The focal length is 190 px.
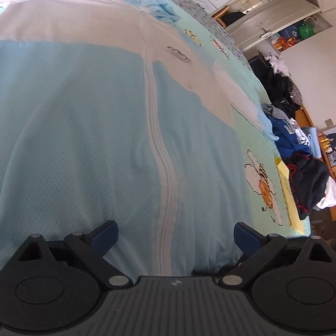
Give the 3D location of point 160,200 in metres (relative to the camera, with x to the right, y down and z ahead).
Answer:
(-0.007, 0.030, 0.177)

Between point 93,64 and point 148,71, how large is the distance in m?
0.085

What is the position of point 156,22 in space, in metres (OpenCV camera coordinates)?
(-0.031, -0.337, 0.351)

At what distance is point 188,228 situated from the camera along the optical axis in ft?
0.628

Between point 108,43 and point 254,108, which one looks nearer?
point 108,43

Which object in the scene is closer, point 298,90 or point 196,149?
point 196,149

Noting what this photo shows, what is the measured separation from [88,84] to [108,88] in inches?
0.90

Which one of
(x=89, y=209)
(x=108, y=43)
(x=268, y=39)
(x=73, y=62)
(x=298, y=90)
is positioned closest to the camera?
(x=89, y=209)

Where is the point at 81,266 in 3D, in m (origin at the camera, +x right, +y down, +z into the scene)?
(-0.038, 0.041, 0.069)

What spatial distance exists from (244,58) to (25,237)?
4.931 ft

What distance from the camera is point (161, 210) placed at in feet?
0.573

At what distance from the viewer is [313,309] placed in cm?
3.3

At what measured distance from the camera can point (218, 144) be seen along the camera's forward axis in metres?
0.302

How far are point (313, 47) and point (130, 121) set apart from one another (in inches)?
119.78

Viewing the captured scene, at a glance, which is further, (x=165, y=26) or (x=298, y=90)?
(x=298, y=90)

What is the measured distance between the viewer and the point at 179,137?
0.233 metres

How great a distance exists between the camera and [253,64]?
1.697 m

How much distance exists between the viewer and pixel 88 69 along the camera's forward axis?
173 mm

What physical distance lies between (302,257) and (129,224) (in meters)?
0.124

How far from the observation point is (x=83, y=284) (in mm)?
54

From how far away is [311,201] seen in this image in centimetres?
58.5

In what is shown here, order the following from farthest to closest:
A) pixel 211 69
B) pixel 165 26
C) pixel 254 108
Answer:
pixel 254 108 → pixel 211 69 → pixel 165 26

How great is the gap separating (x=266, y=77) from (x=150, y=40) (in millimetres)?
2026
